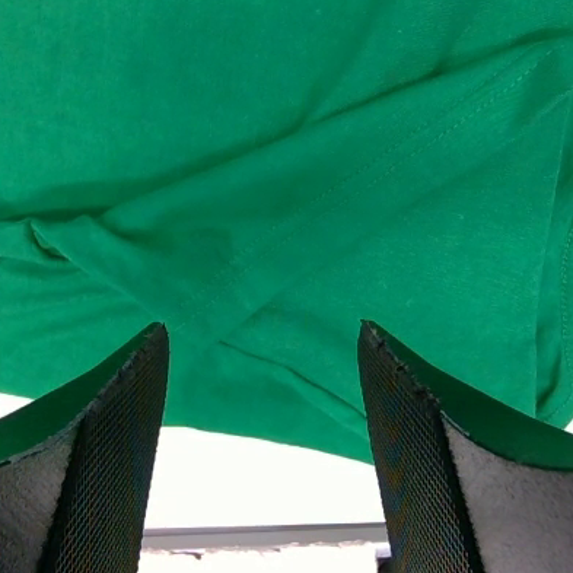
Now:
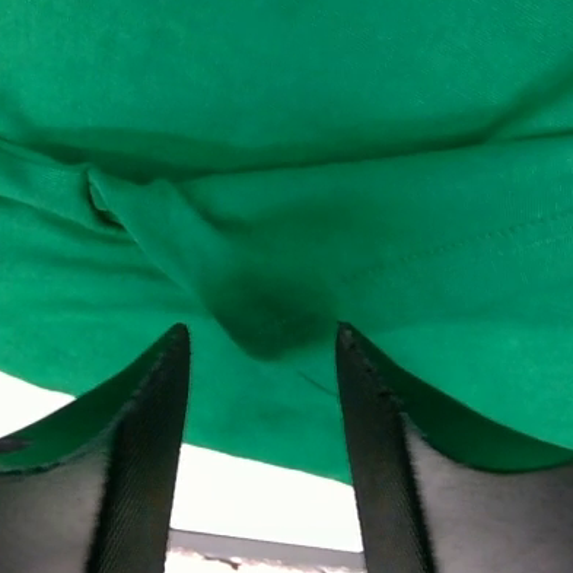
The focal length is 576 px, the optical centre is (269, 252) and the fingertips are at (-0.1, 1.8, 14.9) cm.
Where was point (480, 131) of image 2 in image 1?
[292, 125]
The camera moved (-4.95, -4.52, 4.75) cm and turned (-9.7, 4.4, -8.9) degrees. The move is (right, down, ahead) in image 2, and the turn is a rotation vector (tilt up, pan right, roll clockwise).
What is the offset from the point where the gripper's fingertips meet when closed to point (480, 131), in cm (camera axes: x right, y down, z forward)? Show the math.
In image 1: (292, 125)
Lens distortion: small
With the camera's turn undone = (292, 125) rotated by (9.7, -4.4, 8.9) degrees = (276, 20)
Parallax in x = 276 - 480 = -204 px
Pixels from centre = 276 - 269 = 7 px
Depth = (focal length × move right - pixels from centre × move ahead) / parallax = (576 × (-4.95) - 7 × 4.75) / (-204) = (-2851.2 - 33.25) / (-204) = -2884.45 / (-204) = 14.1 cm
Right of the camera = (x - centre x) × depth / focal length = (480 - 269) × 14.1 / 576 = 5.2 cm
Down from the camera = (y - centre y) × depth / focal length = (131 - 252) × 14.1 / 576 = -3.0 cm
Offset = (right, down, depth) - fingertips = (5.2, -3.0, 14.1) - (-0.1, 1.8, 14.9) = (5.3, -4.8, -0.8) cm
Is that point where the fingertips would close? no
